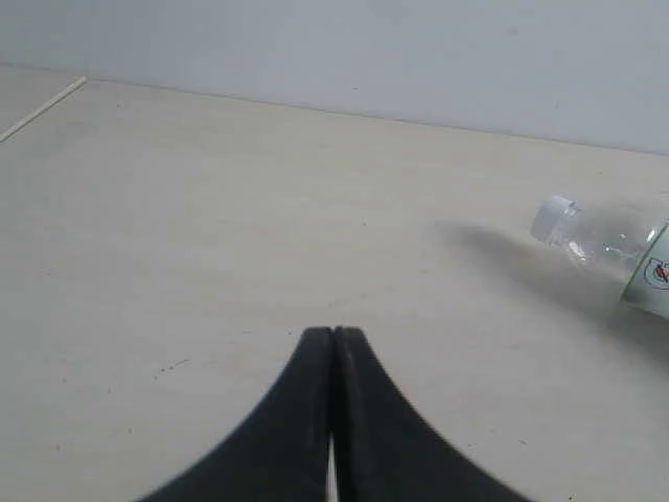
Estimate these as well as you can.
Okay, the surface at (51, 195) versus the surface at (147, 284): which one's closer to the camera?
Going with the surface at (147, 284).
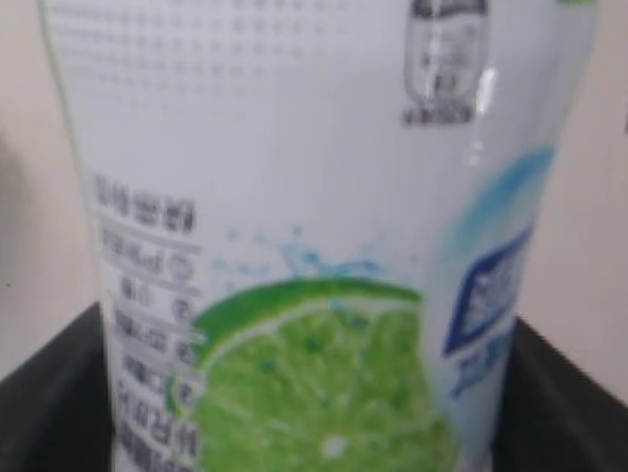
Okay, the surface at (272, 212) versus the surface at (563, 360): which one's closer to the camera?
Going with the surface at (272, 212).
